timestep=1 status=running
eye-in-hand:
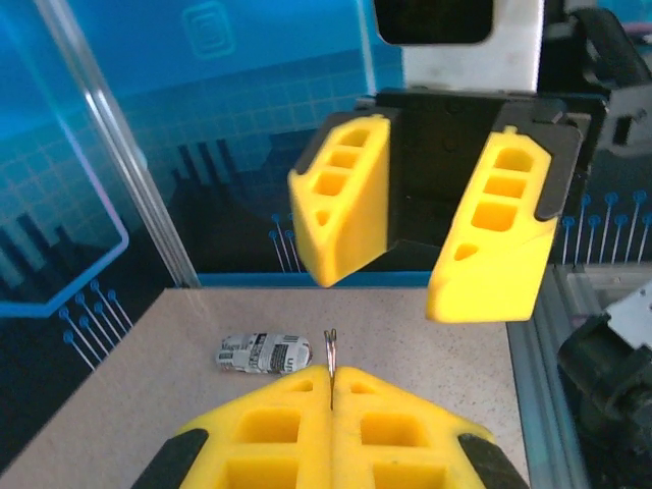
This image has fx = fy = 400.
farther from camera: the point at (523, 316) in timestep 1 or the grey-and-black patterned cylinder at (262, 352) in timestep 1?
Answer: grey-and-black patterned cylinder at (262, 352) in timestep 1
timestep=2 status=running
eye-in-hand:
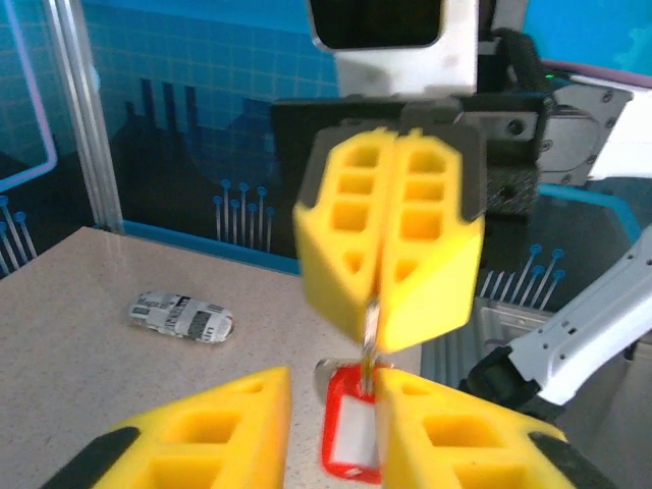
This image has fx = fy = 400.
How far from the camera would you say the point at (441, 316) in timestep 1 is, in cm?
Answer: 10.3
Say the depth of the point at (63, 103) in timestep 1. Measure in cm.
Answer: 67.6
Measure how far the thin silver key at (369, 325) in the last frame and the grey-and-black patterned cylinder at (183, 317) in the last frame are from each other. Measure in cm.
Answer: 54.8
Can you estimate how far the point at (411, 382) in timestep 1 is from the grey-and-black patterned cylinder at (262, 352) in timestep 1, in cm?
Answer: 22.8
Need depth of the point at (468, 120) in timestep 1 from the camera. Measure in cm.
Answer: 14.9
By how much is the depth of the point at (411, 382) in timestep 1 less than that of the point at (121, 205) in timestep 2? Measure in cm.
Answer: 29.7
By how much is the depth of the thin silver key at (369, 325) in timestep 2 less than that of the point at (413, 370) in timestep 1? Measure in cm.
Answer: 48.1
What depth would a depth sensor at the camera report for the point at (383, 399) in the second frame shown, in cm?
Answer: 8.3
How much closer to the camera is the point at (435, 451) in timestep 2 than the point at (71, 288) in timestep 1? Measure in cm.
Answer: 62.7
